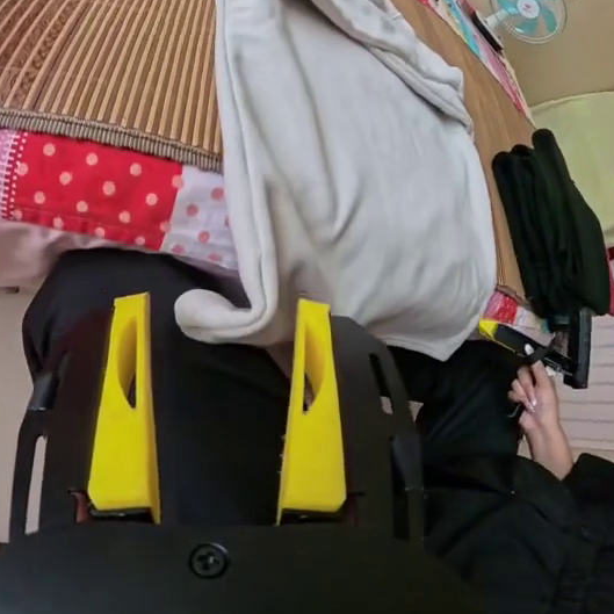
Check if point (384, 203) is closer to camera than point (466, 195).
Answer: yep
Check if point (224, 48) is closer to camera than point (77, 200).
Answer: nope
Check if point (504, 317) is closer to camera than point (351, 67).
Answer: nope
So how far away from us is point (180, 122) in this picture, in inches? A rough figure will do. Number only.
Answer: 8
What's the as-the-crow-flies distance from point (351, 67) to point (77, 200), in inches? A rough figure will do. Number only.
Answer: 13
